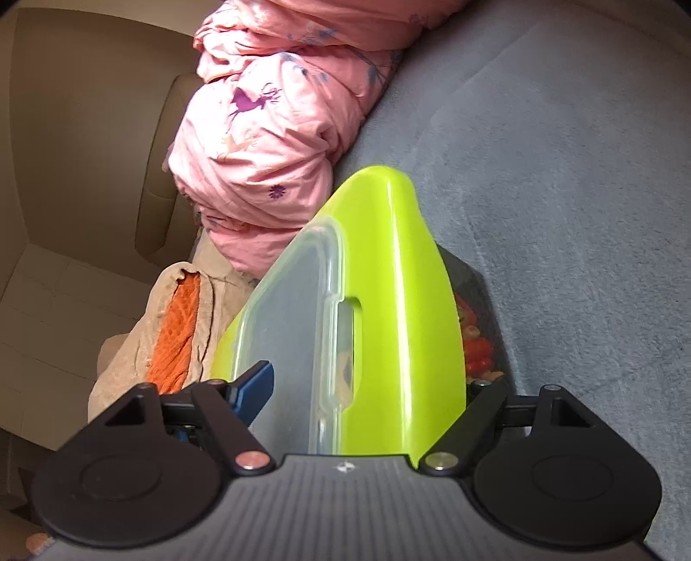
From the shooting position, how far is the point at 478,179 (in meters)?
0.269

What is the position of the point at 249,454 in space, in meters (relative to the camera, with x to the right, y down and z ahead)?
(-0.021, 0.033, 0.058)

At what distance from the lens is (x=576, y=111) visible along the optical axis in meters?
0.180

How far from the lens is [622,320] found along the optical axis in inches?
5.30

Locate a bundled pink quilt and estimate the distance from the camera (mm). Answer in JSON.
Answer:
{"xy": [268, 143], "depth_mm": 431}

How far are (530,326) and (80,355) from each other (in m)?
3.567

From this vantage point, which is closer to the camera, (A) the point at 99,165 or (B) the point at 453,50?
(B) the point at 453,50

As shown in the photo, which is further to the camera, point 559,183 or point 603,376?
point 559,183

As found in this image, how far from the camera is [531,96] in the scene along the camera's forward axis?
22.5 centimetres

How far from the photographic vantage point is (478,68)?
29.8 cm

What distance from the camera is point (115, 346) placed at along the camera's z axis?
1.026 m

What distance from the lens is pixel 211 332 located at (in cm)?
89.2

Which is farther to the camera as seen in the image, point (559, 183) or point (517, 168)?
point (517, 168)

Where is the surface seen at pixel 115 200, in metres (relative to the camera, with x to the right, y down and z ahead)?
(-1.915, -0.772, 2.038)

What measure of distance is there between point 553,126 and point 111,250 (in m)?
3.446

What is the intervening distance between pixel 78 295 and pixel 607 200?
3872mm

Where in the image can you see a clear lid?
(294, 311)

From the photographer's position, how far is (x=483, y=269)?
9.58 inches

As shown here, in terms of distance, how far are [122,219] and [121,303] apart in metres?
1.077
